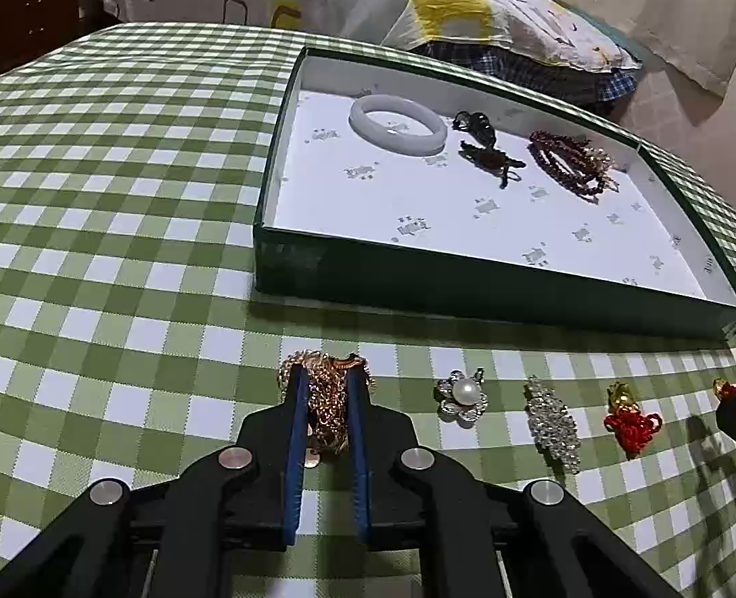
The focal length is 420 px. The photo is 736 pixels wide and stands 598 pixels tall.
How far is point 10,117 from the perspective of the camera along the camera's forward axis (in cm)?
19.8

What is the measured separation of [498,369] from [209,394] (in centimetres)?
11.3

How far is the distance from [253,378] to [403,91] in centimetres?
25.1

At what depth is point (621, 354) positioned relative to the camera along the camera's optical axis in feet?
0.621

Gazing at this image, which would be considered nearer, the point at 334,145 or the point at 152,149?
the point at 152,149

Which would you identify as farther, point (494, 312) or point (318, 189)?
point (318, 189)

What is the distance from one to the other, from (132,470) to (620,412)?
191mm

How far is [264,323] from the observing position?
15.3 centimetres

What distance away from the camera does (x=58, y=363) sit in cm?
11.8

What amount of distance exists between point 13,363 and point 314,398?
11.3 centimetres

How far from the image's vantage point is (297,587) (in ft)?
0.322

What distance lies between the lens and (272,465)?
74 millimetres

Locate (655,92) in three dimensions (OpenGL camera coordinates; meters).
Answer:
(1.216, 0.816, -1.260)

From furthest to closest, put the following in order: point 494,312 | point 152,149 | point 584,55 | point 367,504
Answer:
point 584,55, point 152,149, point 494,312, point 367,504

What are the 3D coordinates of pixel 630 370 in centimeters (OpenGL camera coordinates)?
(13.7, -3.8, -18.4)

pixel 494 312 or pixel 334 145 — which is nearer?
pixel 494 312

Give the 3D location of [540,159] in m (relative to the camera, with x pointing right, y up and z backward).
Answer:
(0.137, 0.107, -0.295)

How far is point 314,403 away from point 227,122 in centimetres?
19.7

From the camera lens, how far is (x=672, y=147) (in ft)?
4.327

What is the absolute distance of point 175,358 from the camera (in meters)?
0.134

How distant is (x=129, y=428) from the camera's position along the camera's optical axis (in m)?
0.114

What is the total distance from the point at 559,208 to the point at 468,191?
7.3 cm

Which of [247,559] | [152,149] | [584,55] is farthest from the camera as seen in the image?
[584,55]
